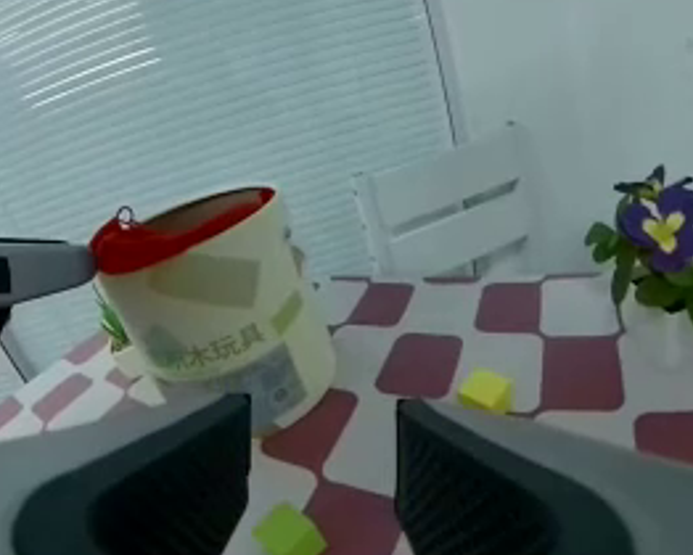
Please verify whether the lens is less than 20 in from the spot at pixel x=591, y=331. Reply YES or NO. YES
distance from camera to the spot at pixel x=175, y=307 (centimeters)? About 27.2 cm
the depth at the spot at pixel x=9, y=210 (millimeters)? About 646 mm
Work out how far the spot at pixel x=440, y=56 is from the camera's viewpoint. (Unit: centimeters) About 66.1 cm
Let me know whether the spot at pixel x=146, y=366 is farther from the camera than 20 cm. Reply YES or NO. YES
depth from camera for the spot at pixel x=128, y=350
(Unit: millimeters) About 436 mm
